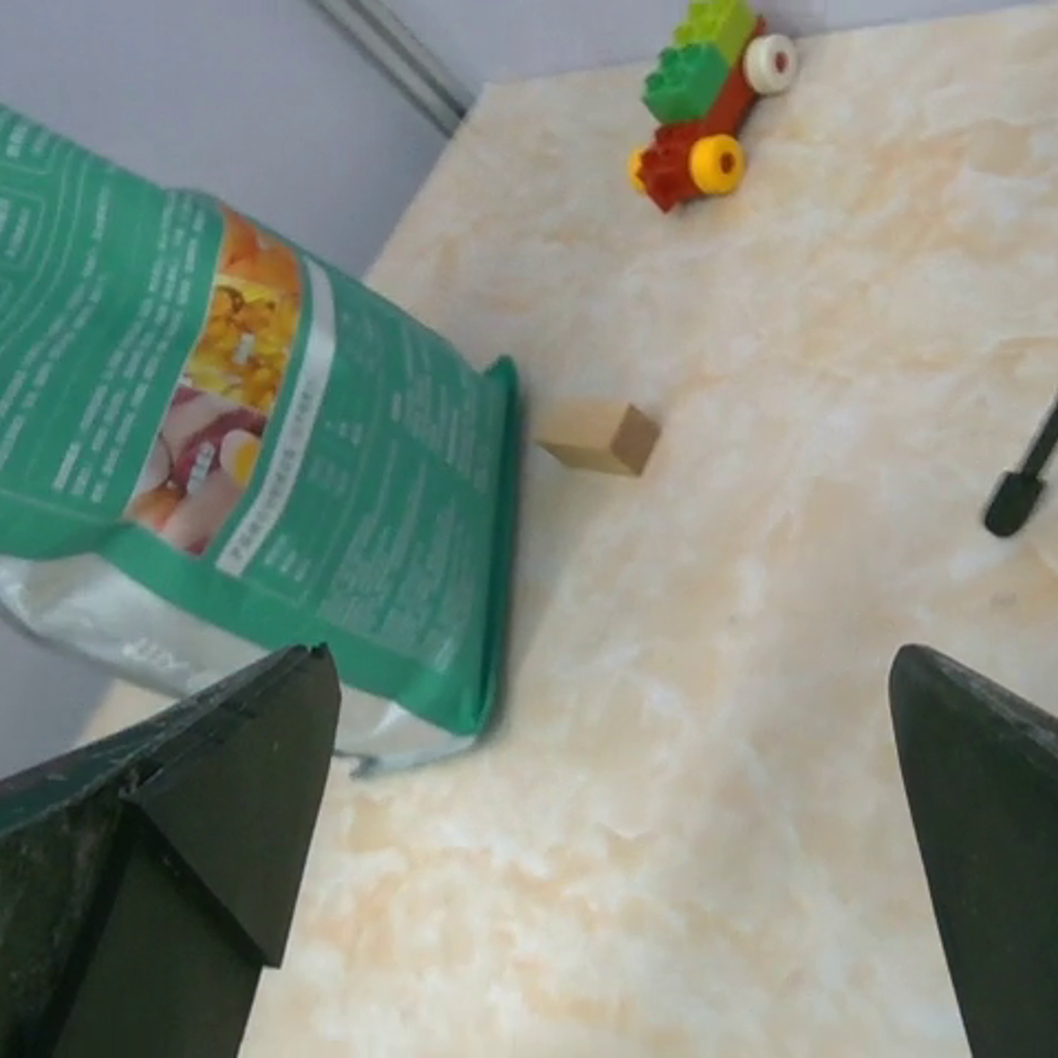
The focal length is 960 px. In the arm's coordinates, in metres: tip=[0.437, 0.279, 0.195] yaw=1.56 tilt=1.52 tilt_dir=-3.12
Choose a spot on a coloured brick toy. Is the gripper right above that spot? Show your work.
Coloured brick toy: at (730, 65)
Going straight down, the gripper lands at: (978, 914)
Gap right in the image ≈ -0.017 m
Gap up in the image ≈ 0.403 m
Image right, in the arm's axes = (cos(yaw), sin(yaw)) = (cos(1.56), sin(1.56)) = (0.011, 1.000)
Image up, in the arm's axes = (-sin(yaw), cos(yaw)) = (-1.000, 0.011)
Move = gap right · image right + gap up · image up = -0.017 · (0.011, 1.000) + 0.403 · (-1.000, 0.011) = (-0.403, -0.013) m
New position = tip + move = (0.437, 0.279) + (-0.403, -0.013) = (0.034, 0.266) m
Distance to move = √((-0.403)² + (-0.013)²) = 0.403 m
Lined up (within 0.02 m)? 0.403 ≥ 0.02, so no
